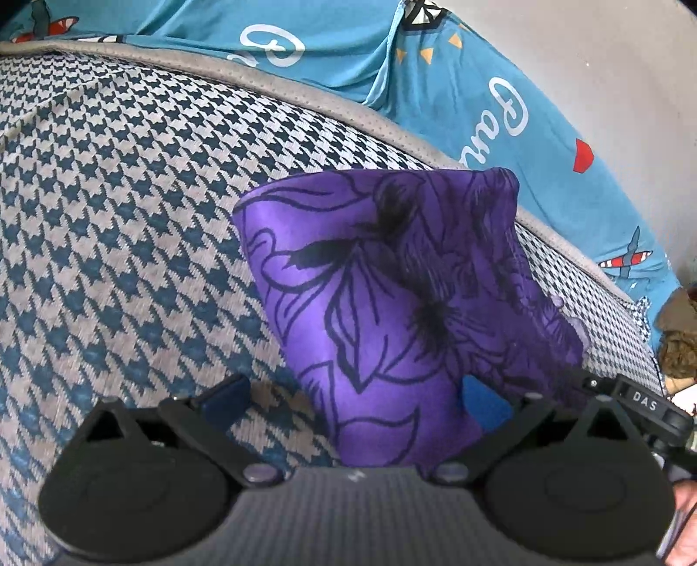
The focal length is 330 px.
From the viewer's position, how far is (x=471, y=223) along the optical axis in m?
0.22

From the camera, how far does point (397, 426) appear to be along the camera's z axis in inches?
4.86

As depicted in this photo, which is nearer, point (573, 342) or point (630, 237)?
point (573, 342)

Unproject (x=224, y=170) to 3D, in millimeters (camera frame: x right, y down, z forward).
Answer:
(-94, -90, 205)

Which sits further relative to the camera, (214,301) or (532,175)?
(532,175)

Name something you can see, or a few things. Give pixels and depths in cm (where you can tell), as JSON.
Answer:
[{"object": "pale wall", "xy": [610, 65]}, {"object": "purple garment", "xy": [391, 304], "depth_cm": 14.0}]

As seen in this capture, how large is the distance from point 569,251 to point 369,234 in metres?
0.48

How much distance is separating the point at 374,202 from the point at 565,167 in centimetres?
42.5

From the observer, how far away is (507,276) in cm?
23.5

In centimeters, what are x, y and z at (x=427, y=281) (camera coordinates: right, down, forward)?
(3.7, -0.8, 16.5)

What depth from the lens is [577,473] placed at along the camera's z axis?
0.164 ft

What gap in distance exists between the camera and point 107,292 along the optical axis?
0.430 ft

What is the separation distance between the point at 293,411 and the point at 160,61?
0.36 metres

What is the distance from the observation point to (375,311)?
0.14m

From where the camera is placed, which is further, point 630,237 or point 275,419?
point 630,237

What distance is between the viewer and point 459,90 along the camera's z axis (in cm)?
32.0

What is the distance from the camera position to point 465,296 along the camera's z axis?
181 millimetres
